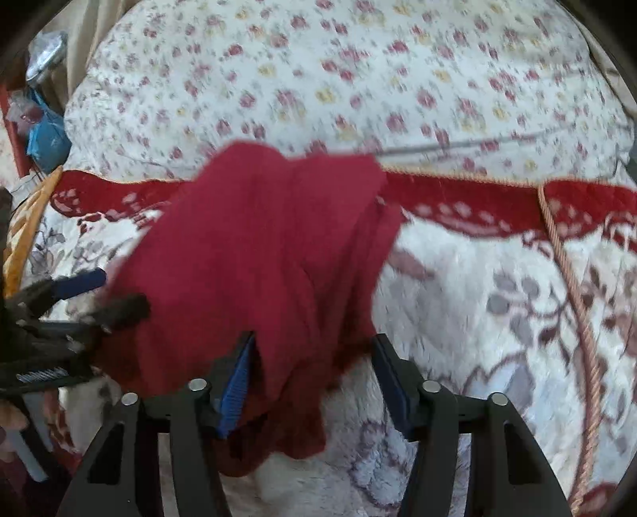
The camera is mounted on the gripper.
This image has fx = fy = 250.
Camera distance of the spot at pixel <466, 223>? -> about 0.23 meters
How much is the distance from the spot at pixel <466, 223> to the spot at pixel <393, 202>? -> about 0.09 meters
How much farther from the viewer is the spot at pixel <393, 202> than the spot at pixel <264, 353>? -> about 0.15 meters
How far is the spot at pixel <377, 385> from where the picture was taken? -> about 0.13 meters
